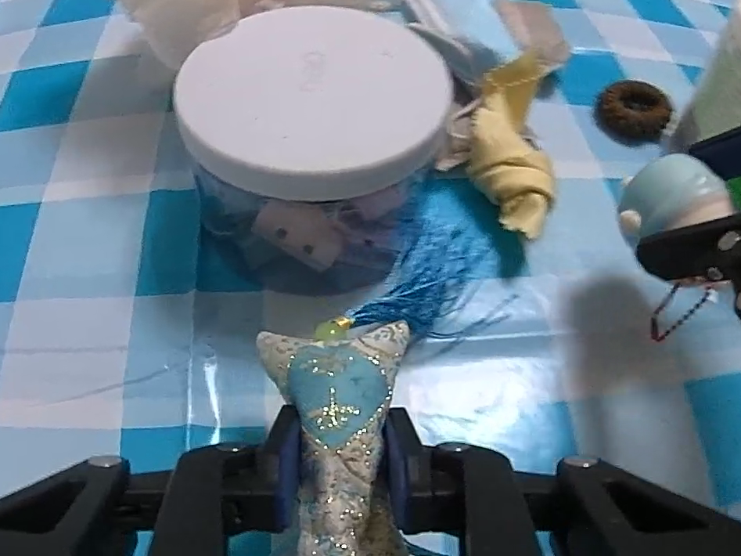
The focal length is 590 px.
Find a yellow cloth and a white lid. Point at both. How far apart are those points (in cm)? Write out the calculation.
Yellow cloth: at (506, 167), depth ~ 24.0 cm
White lid: at (306, 103), depth ~ 18.8 cm
Offset across the image ~ 8.3 cm
Depth offset = 24.0 - 18.8 = 5.2 cm
Distance = sqrt(offset across the image**2 + depth offset**2) = sqrt(8.3**2 + 5.2**2) = 9.8 cm
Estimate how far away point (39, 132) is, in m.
0.279
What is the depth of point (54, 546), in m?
0.065
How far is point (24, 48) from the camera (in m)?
0.324
